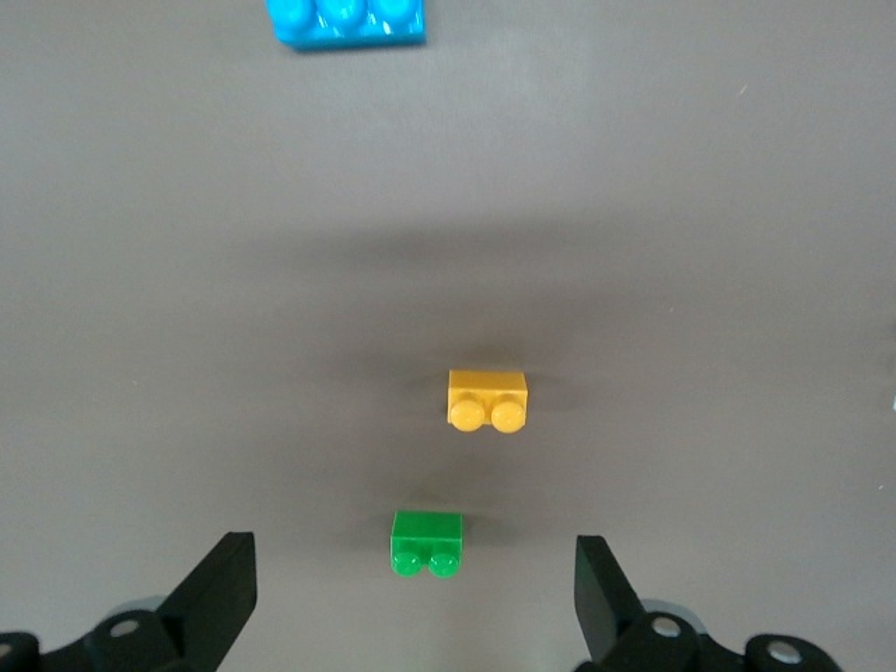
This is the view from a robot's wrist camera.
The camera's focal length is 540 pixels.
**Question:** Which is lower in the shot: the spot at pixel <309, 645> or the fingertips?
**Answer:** In the shot, the spot at pixel <309, 645> appears lower than the fingertips.

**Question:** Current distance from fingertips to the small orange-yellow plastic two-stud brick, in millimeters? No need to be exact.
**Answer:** The Euclidean distance from the gripper fingertips to the small orange-yellow plastic two-stud brick is 263 millimetres.

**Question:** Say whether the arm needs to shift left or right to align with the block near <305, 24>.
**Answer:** Relative to the end effector, the block near <305, 24> falls on the left.

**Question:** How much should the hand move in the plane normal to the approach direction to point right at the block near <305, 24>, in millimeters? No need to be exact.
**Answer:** The sideways and vertical offset from the gripper's axis to the block near <305, 24> is 80 millimetres left and 241 millimetres up.

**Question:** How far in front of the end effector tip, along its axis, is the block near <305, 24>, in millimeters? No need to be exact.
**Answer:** Measured along the approach axis, the fingertips are short of the block near <305, 24> by 187 millimetres.

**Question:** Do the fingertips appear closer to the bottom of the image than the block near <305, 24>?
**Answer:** Yes.

